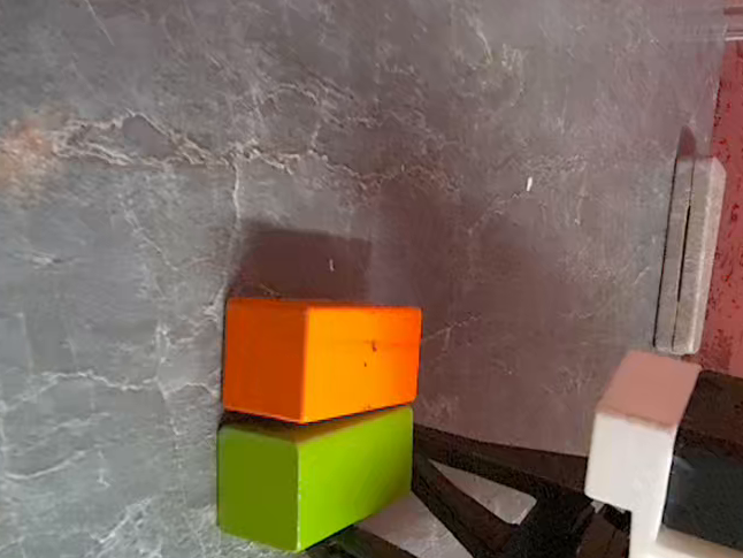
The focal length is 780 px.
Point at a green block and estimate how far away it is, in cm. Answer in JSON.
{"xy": [303, 482], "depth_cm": 21.0}
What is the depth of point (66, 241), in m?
0.17
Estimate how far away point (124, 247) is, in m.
0.18
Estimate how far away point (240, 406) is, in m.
0.22
